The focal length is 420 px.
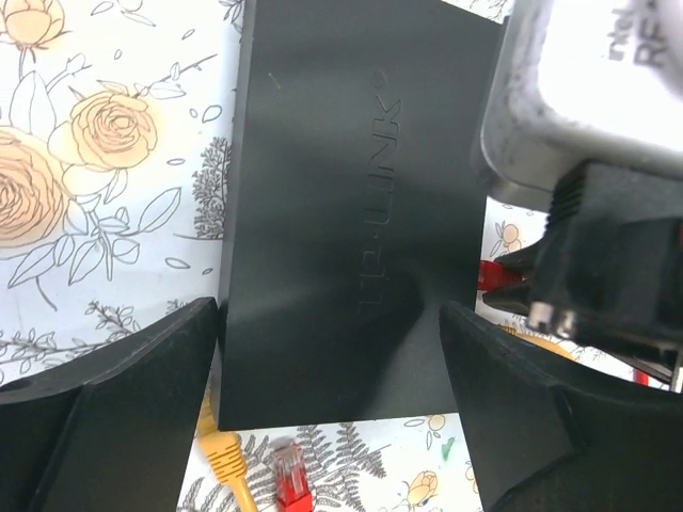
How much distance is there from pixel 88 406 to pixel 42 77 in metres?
0.117

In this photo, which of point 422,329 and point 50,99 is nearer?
point 50,99

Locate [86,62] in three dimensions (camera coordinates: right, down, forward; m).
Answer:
(-0.082, -0.066, 0.138)

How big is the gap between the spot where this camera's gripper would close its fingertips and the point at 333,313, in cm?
0.3

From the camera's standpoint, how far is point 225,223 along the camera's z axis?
15.0 cm

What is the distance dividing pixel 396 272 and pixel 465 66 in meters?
0.084

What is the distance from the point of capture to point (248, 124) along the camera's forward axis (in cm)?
13.5

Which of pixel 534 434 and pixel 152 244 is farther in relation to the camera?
pixel 152 244

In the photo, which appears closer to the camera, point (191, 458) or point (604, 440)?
point (604, 440)

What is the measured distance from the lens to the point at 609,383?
0.253ft

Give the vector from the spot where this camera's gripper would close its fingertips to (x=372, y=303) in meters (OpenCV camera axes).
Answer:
(0.016, -0.002, 0.008)

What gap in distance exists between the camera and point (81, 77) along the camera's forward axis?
13.8cm

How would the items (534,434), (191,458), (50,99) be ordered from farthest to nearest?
(191,458), (50,99), (534,434)

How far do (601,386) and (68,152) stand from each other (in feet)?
0.532

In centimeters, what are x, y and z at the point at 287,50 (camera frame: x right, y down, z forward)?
(-1.5, -6.9, 13.6)

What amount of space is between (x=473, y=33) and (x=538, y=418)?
5.67 inches

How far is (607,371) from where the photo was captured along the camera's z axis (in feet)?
0.829

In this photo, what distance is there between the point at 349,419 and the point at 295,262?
2.46 inches

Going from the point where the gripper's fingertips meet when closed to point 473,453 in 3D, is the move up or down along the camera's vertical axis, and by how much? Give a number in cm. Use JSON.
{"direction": "down", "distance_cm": 3.7}

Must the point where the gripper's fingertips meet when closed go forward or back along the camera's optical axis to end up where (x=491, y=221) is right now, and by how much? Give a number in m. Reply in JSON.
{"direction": "forward", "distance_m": 0.058}

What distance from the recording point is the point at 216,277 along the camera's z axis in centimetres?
16.1

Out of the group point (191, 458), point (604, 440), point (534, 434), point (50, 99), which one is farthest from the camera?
point (191, 458)

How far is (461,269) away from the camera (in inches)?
6.66

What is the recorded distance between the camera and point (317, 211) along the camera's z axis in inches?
5.71

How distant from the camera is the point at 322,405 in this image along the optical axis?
0.151 m

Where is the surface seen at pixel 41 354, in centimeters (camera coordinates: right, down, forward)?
(-10.1, 3.3, 14.3)

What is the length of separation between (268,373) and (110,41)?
0.125 m
